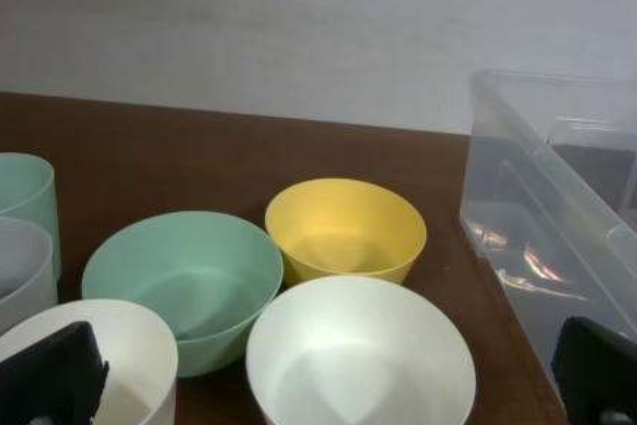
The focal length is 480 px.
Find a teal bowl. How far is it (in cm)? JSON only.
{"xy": [191, 264], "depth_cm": 34.8}
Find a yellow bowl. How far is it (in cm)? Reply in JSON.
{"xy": [347, 229], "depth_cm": 40.9}
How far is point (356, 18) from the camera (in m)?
0.562
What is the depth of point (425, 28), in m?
0.566
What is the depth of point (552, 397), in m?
0.292
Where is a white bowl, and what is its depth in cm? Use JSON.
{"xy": [363, 371], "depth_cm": 28.7}
